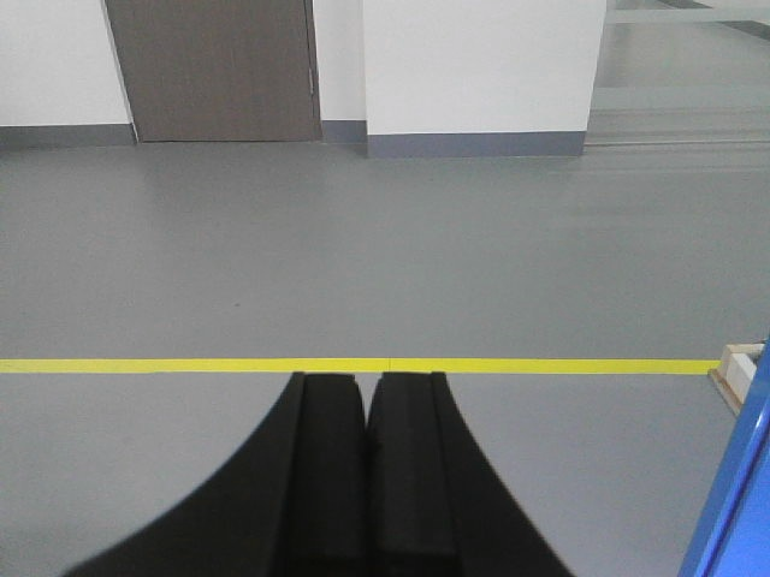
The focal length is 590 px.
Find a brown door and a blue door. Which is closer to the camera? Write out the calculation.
Brown door: at (218, 71), depth ~ 280.2 cm
Blue door: at (736, 506), depth ~ 54.3 cm
Comparison: 54.3 < 280.2
Closer: blue door
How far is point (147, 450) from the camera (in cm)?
126.3
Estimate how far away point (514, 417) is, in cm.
129.9
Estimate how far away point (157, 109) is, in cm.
291.6
